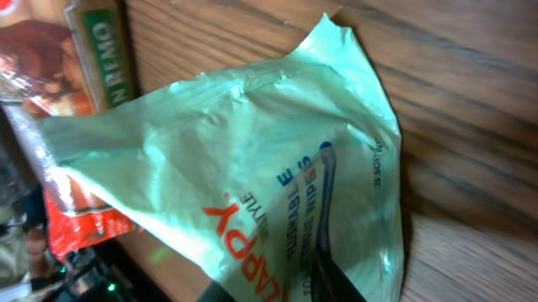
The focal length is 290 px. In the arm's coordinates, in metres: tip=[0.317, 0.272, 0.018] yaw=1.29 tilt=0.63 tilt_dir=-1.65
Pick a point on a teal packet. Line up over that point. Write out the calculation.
Teal packet: at (243, 161)
Spot straight below the gripper: (327, 214)
Gap right in the picture ≈ -0.007 m
Gap up in the picture ≈ 0.041 m
Picture right, in the arm's axes = (cos(yaw), sin(yaw)) = (cos(1.29), sin(1.29)) = (0.277, 0.961)
Picture up, in the arm's axes = (-sin(yaw), cos(yaw)) = (-0.961, 0.277)
Move = gap right × picture right + gap up × picture up = -0.007 × (0.277, 0.961) + 0.041 × (-0.961, 0.277) = (-0.041, 0.005) m
Goal = tip + move = (0.317, 0.272) + (-0.041, 0.005) = (0.276, 0.277) m
Length of the move = √((-0.041)² + 0.005²) = 0.041 m
Lined up already (within 0.02 m)? 0.041 ≥ 0.02, so no
